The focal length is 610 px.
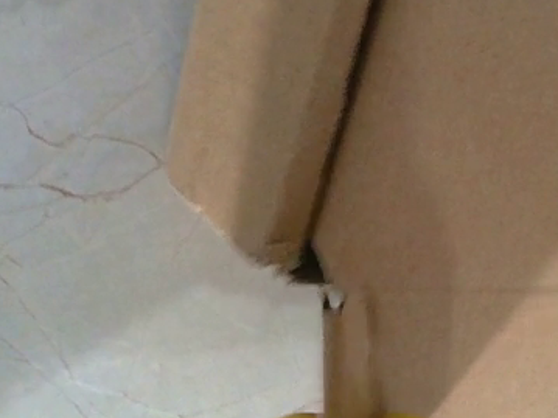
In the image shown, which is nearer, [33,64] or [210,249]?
[33,64]

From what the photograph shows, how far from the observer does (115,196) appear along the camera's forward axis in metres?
0.119

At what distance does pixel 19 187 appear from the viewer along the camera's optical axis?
0.109m

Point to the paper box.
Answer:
(557, 153)

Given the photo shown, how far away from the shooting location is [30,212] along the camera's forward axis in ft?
0.364

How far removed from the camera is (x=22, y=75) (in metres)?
0.107

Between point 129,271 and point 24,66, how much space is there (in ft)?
0.136

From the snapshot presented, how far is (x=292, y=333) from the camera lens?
0.148 meters

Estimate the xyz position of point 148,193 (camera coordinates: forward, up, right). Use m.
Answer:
(0.122, 0.003, -0.025)

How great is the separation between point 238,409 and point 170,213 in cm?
5.0

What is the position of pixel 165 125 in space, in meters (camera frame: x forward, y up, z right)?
(0.122, 0.016, -0.022)

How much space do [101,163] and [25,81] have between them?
1.9cm

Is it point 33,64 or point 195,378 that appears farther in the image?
point 195,378

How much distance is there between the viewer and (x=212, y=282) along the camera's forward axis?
5.24 inches

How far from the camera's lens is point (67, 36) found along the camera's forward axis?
0.110 meters

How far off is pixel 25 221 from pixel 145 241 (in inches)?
0.87

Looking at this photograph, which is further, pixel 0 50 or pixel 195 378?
pixel 195 378

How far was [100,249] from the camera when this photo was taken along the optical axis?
0.389 feet
